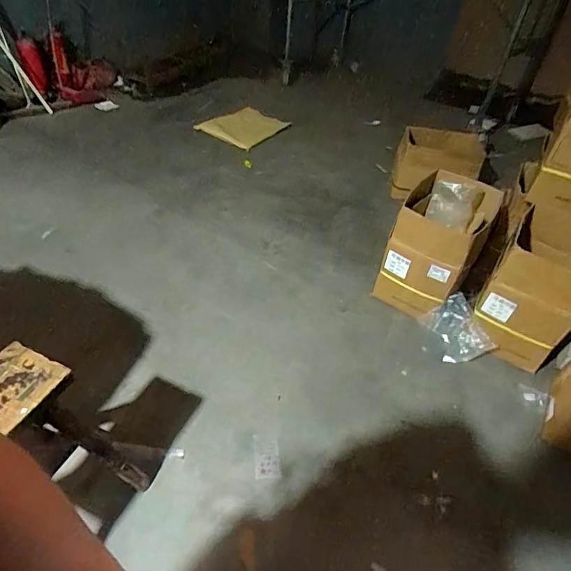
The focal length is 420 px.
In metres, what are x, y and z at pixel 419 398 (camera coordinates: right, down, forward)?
(0.479, 0.404, 1.491)

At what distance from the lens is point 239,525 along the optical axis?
3.807 ft

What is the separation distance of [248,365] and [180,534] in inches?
22.45

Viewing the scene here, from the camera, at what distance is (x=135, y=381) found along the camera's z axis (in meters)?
1.43

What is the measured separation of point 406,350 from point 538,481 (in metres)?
0.59

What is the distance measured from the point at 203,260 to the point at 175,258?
0.14 metres

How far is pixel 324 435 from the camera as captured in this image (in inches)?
54.10

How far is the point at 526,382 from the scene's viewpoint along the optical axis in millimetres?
1554

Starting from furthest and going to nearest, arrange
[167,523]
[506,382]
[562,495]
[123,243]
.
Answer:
[123,243] > [506,382] > [562,495] > [167,523]

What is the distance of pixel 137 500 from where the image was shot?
1.16 meters

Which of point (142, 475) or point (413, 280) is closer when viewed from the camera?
point (142, 475)

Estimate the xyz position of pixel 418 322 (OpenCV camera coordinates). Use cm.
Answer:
(54.0, 14.9, 169.8)

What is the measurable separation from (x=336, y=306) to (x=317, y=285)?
20.4cm

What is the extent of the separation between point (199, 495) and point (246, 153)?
1.98 m

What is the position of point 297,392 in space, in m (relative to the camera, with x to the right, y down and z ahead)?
(0.041, 0.380, 1.485)

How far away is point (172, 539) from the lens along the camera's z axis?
1121 millimetres

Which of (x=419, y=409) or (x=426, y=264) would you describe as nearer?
(x=419, y=409)

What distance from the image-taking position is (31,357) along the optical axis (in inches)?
35.54

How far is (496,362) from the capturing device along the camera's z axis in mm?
1585

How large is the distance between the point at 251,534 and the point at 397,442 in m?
0.54

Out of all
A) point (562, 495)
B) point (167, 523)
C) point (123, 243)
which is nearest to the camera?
point (167, 523)

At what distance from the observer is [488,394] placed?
1.51m
